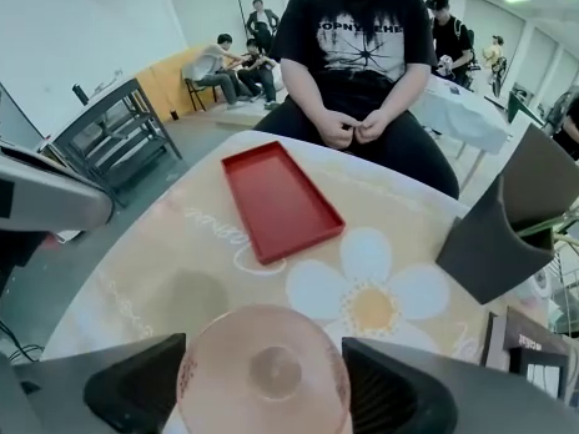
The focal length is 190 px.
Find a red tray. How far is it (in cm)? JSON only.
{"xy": [281, 203], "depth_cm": 23.9}
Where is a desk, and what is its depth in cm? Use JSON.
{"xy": [172, 262], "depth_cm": 22.2}
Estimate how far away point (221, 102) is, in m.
2.436
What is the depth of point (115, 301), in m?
0.205
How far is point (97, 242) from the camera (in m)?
1.205
